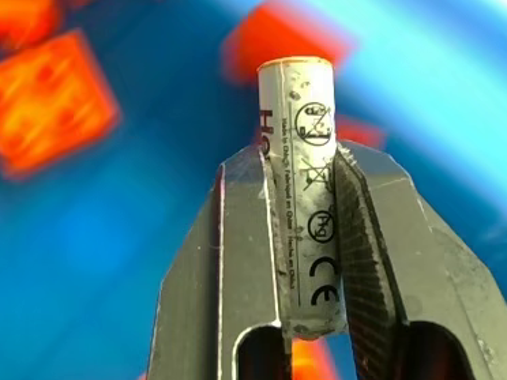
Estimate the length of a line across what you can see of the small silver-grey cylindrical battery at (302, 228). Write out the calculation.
Actual span ~ 4.7 cm
Opposite edges: (295, 57), (307, 337)
Span in the image = sqrt((307 - 295)**2 + (337 - 57)**2) = 280 px
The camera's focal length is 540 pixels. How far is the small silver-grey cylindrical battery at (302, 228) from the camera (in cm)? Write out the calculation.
Depth = focal length * actual span / span in the image = 540 * 4.7 / 280 = 9.1 cm
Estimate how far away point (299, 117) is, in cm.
9.2
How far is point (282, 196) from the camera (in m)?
0.089
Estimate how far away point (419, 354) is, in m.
0.060
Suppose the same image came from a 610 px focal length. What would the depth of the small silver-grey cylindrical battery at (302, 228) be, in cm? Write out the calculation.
Depth = focal length * actual span / span in the image = 610 * 4.7 / 280 = 10.2 cm
